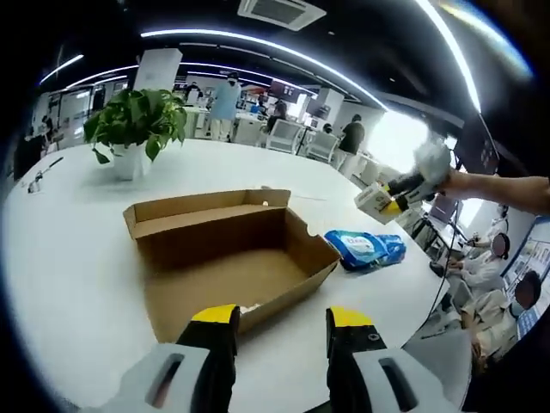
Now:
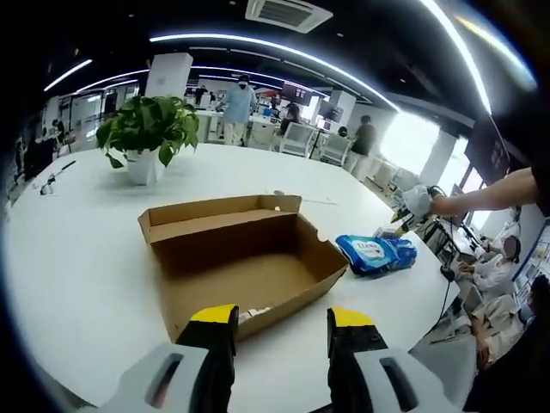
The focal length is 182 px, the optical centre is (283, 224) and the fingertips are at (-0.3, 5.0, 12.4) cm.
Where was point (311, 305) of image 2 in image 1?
[302, 300]
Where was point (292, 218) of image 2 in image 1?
[281, 213]
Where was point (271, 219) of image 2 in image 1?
[259, 214]
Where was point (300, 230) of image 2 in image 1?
[289, 224]
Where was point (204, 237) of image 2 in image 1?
[190, 233]
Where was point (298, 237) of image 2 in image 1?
[287, 232]
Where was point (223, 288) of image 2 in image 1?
[211, 285]
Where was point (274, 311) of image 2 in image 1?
[265, 308]
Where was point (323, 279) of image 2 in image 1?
[313, 274]
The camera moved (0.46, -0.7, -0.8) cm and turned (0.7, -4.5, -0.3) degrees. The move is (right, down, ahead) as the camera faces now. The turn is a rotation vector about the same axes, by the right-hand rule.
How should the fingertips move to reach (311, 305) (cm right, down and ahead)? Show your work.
Same point in image 1: (302, 300)
Lens distortion: small
With the camera's turn undone = (302, 300) rotated by (-0.7, 4.5, 0.3) degrees = (316, 304)
Parallax in x = 316 - 311 = 5 px, too small to triangulate
Depth by eye ≈ 30.9 cm
Right of the camera ≈ 5.2 cm
Down from the camera ≈ 14.9 cm
Offset = (right, down, depth) - fingertips = (5.2, 14.9, 30.9) - (-0.3, 5.0, 12.4) = (5.5, 9.9, 18.5) cm
If I closed now, would that point be between the fingertips? no
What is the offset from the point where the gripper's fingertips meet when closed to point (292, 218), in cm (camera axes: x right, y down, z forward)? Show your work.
Same point in image 1: (281, 213)
Lens distortion: small
With the camera's turn undone = (281, 213) rotated by (-0.7, 4.5, 0.3) degrees = (295, 215)
Parallax in x = 295 - 292 = 3 px, too small to triangulate
Depth by eye ≈ 37.6 cm
Right of the camera = (x - centre x) × depth / focal length = (292 - 283) × 37.6 / 182 = 1.9 cm
Down from the camera = (y - centre y) × depth / focal length = (218 - 224) × 37.6 / 182 = -1.2 cm
Offset = (right, down, depth) - fingertips = (1.9, -1.2, 37.6) - (-0.3, 5.0, 12.4) = (2.2, -6.2, 25.2) cm
If I closed now, would that point be between the fingertips? no
